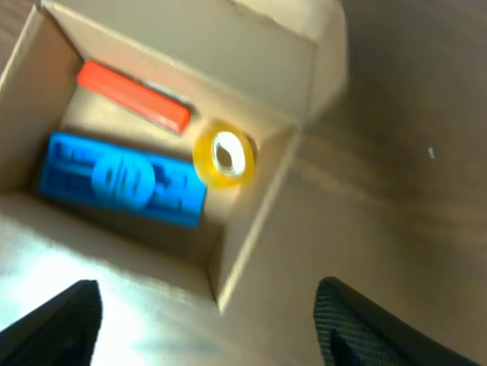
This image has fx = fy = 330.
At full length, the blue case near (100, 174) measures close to one hundred forty-three millimetres.
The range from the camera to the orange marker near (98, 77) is two hundred seventy-nine millimetres.
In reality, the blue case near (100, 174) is fifty-two millimetres wide.
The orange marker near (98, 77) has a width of twenty-two millimetres.
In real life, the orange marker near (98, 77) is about one hundred two millimetres long.
